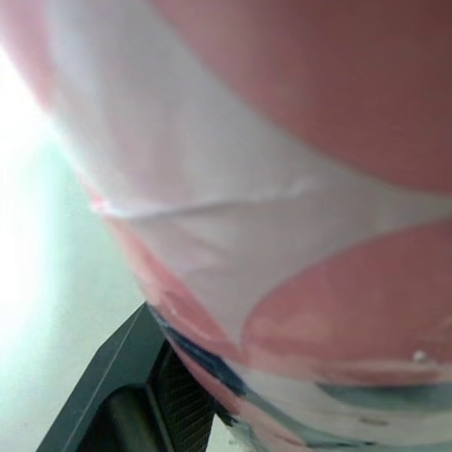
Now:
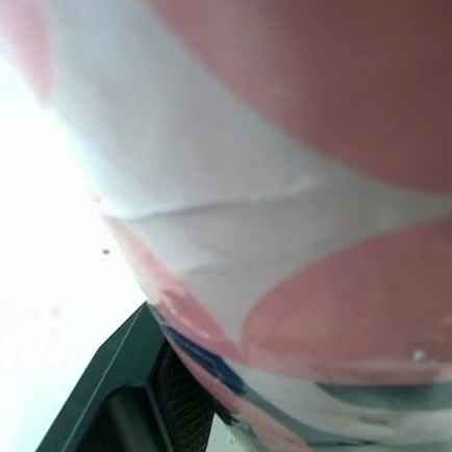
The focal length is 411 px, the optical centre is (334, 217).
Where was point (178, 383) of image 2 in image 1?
on the gripper
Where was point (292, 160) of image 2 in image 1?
moved
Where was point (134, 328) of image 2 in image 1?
on the gripper
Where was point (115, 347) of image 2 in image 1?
on the gripper
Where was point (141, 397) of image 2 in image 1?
on the gripper
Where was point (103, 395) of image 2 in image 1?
on the gripper
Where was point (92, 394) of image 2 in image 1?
on the gripper
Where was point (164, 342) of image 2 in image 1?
on the gripper
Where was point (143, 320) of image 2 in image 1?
on the gripper
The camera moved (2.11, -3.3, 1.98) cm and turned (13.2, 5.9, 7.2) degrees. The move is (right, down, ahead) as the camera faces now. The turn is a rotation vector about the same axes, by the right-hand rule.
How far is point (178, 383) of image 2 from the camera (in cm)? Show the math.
Match in image 1: it moves with the camera, so can't triangulate
Estimated depth: about 6.6 cm
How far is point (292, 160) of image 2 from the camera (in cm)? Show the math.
Match in image 1: it moved, so can't triangulate
Estimated depth: about 4.3 cm
